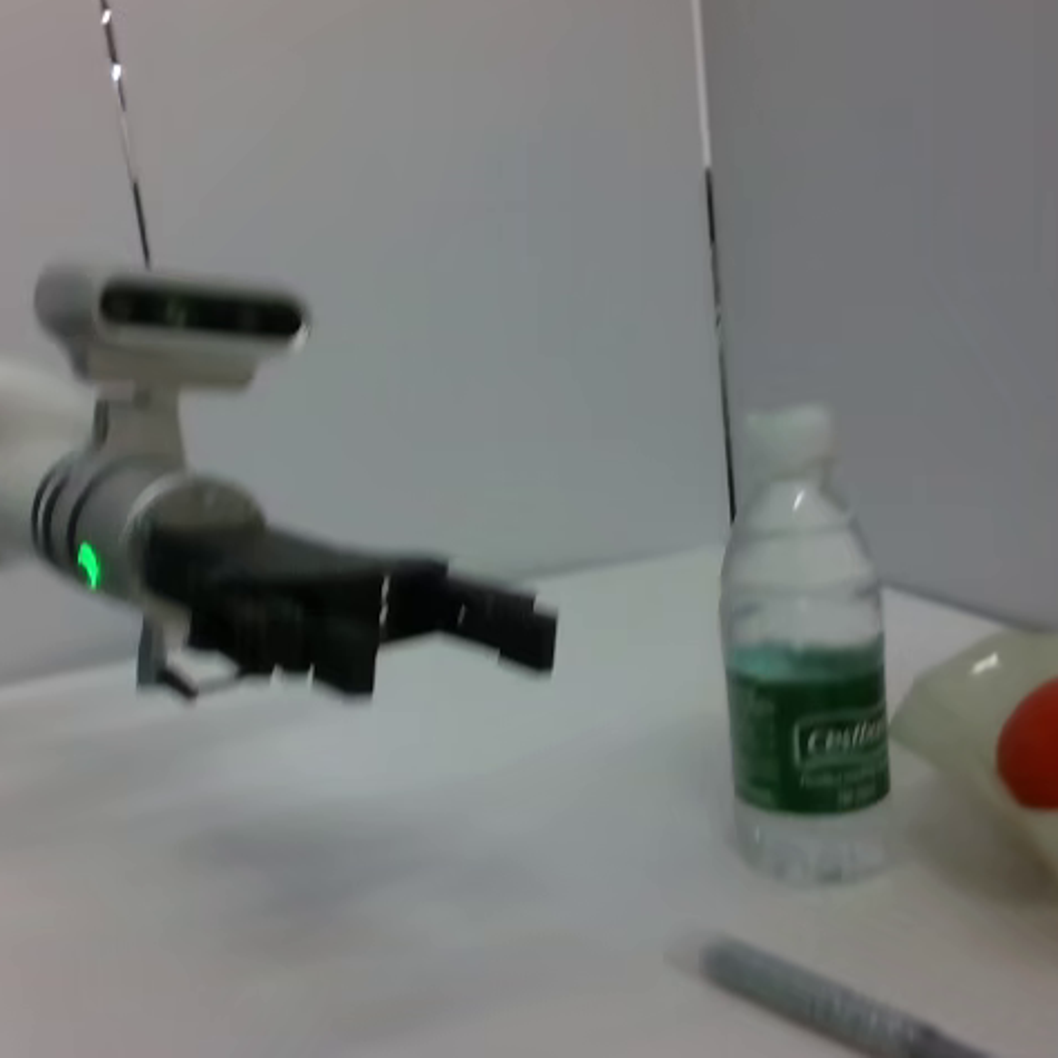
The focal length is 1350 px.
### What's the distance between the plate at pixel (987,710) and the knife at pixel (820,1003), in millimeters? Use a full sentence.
As the crow flies, the plate at pixel (987,710) to the knife at pixel (820,1003) is 194mm.

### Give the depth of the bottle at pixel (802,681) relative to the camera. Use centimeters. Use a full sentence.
The bottle at pixel (802,681) has a depth from the camera of 48.7cm.

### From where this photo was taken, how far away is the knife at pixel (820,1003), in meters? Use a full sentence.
The knife at pixel (820,1003) lies at roughly 0.413m from the camera.

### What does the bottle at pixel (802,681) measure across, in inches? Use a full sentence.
For the bottle at pixel (802,681), the width is 2.3in.

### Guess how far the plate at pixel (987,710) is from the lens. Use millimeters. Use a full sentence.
The plate at pixel (987,710) appears at a camera distance of 561mm.

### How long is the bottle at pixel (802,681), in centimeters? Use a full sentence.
The length of the bottle at pixel (802,681) is about 17.5cm.

